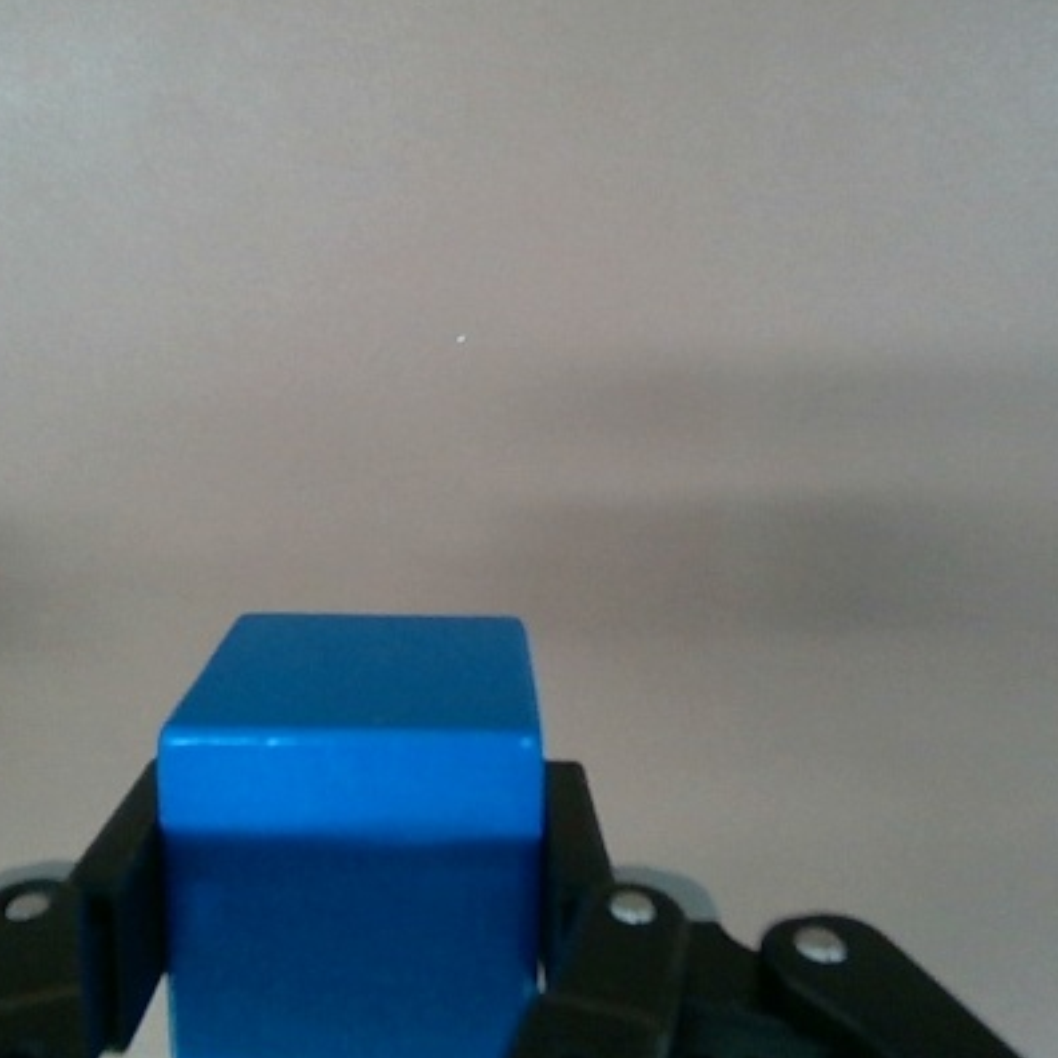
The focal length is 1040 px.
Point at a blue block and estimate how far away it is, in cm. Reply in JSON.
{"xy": [354, 765], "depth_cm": 13.2}
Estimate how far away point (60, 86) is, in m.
0.40
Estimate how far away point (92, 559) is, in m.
0.45
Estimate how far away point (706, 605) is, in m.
0.44
